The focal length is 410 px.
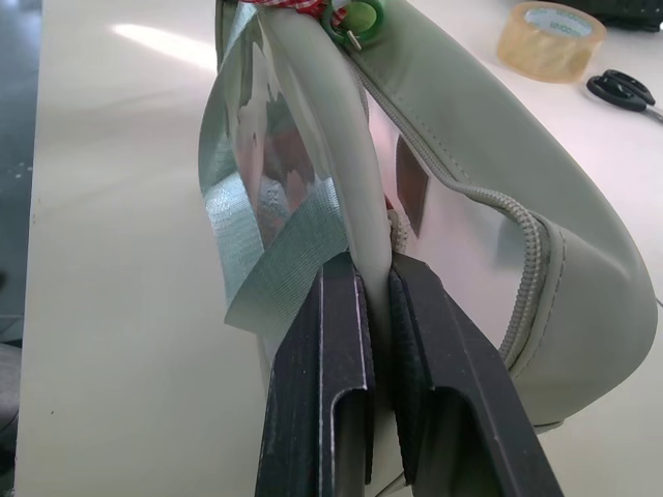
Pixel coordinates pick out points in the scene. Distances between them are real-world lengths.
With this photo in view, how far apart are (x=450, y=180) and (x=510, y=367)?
0.050 meters

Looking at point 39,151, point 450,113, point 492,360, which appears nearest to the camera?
point 492,360

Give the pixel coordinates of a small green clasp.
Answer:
(357, 19)

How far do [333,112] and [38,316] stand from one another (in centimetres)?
25.3

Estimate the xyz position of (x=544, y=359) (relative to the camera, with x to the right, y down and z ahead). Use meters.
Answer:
(0.044, 0.023, 0.081)

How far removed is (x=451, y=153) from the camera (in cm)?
11.5

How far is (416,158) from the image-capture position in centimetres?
12.0

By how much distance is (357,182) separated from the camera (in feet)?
0.290

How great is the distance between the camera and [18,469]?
0.202m

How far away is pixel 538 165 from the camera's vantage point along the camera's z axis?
105 mm

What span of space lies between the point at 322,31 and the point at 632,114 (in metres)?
0.469

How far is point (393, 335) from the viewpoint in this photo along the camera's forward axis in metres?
0.073

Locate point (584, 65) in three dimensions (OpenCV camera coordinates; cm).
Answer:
(29.5, -20.8, 45.9)

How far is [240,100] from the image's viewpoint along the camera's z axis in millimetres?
180

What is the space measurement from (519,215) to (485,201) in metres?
0.011

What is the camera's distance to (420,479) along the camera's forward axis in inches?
2.55

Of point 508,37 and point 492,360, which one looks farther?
point 508,37

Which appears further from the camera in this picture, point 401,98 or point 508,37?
point 508,37
